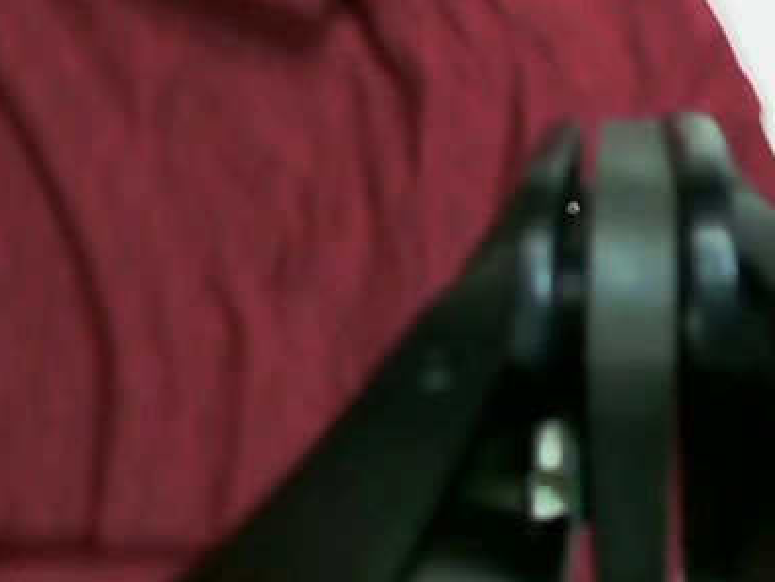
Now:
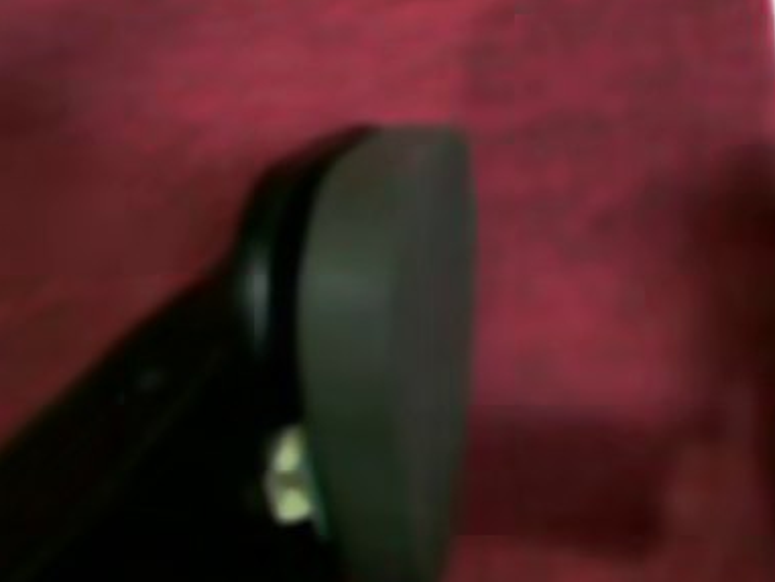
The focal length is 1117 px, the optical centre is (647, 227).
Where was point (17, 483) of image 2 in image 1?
on the gripper
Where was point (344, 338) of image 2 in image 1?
moved
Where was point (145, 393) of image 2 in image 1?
on the gripper
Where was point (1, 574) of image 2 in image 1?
on the gripper
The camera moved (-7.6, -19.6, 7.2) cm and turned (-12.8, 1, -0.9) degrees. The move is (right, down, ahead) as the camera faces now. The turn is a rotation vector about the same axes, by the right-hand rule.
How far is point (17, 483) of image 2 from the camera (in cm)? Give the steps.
Match in image 1: it moves with the camera, so can't triangulate
Depth: about 6.9 cm
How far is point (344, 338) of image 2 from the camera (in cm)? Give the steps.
Match in image 1: it moved, so can't triangulate
Depth: about 8.2 cm
